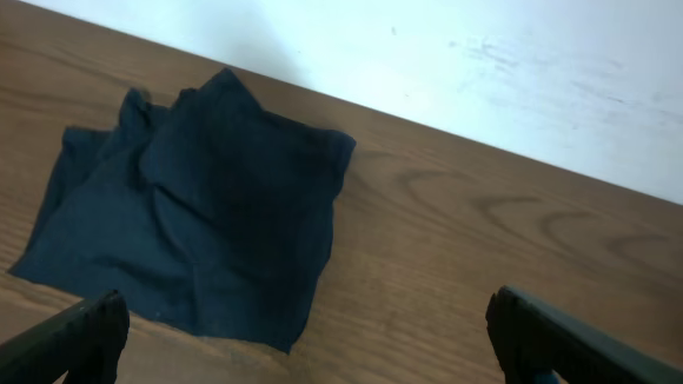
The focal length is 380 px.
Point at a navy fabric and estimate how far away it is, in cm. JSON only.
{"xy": [184, 219], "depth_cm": 37.9}
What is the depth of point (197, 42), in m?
0.516
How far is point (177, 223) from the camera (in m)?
0.376
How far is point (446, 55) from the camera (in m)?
0.445
